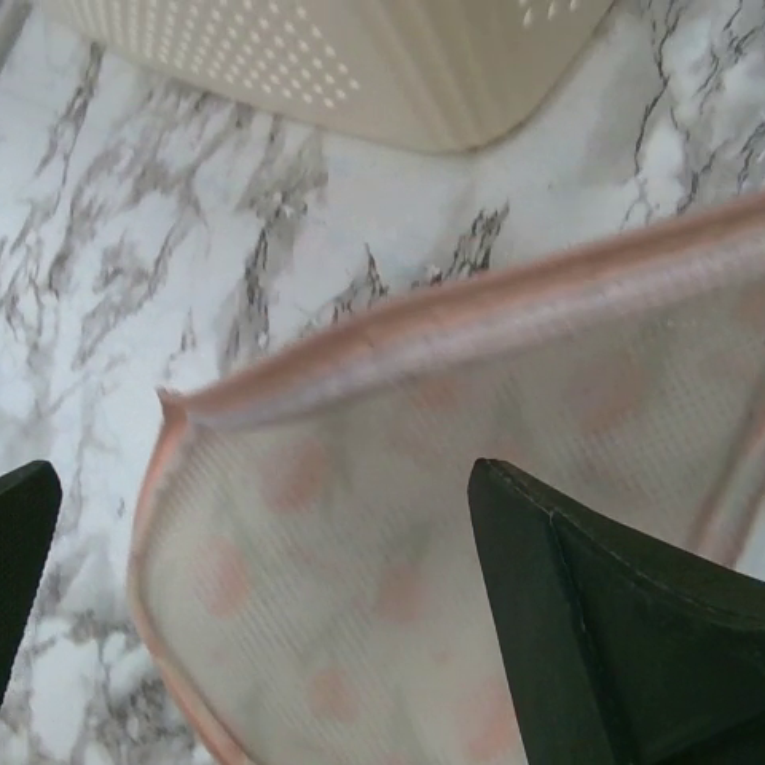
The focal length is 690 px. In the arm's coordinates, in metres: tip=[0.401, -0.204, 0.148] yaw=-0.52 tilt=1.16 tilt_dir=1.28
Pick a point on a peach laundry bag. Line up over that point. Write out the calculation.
Peach laundry bag: at (630, 365)
Going straight down, the gripper lands at: (426, 507)
Error right in the image ≈ 0.073 m
Error up in the image ≈ 0.044 m
Image right, in the arm's axes = (cos(yaw), sin(yaw)) = (cos(-0.52), sin(-0.52)) = (0.868, -0.497)
Image up, in the arm's axes = (-sin(yaw), cos(yaw)) = (0.497, 0.868)
Move = error right · image right + error up · image up = 0.073 · (0.868, -0.497) + 0.044 · (0.497, 0.868) = (0.085, 0.002) m
Goal = tip + move = (0.401, -0.204) + (0.085, 0.002) = (0.486, -0.202) m
Distance to move = √(0.085² + 0.002²) = 0.085 m
Lined up before the move (within 0.02 m)? 0.085 ≥ 0.02, so no
